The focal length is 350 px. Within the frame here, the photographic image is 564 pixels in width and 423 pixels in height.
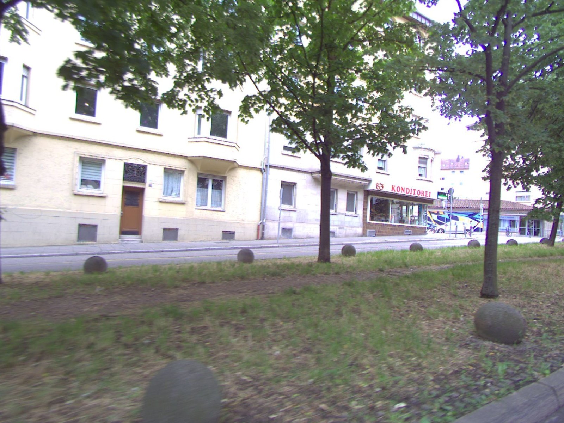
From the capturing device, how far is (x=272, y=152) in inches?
827

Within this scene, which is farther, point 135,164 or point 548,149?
point 135,164

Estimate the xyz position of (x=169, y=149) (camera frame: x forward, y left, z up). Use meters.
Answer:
(17.51, 5.74, 3.03)

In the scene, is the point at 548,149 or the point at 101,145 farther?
the point at 101,145

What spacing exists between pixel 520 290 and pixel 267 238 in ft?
47.4

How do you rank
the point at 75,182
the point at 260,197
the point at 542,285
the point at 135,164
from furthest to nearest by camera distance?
the point at 260,197 > the point at 135,164 > the point at 75,182 > the point at 542,285

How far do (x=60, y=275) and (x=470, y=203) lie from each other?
48930 mm

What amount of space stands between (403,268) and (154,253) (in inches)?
340

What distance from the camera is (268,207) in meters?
20.9

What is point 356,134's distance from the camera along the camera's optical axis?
9325mm

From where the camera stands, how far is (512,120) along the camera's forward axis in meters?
6.35

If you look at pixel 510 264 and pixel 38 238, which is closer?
pixel 510 264

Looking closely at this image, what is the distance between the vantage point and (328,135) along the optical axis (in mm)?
8674

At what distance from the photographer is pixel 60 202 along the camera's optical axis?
591 inches

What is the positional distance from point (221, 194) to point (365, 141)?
1214 cm

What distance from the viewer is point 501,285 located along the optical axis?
22.7 ft

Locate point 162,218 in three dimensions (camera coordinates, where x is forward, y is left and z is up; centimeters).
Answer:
(1738, 607, -31)

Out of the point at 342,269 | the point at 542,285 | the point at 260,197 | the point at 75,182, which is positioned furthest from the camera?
the point at 260,197

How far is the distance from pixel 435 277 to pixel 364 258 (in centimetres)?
267

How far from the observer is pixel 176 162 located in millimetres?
17807

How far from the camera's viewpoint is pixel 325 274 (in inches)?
309

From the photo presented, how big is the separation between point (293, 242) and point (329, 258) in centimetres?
884

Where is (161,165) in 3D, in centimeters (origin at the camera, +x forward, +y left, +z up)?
(1753, 616, 227)
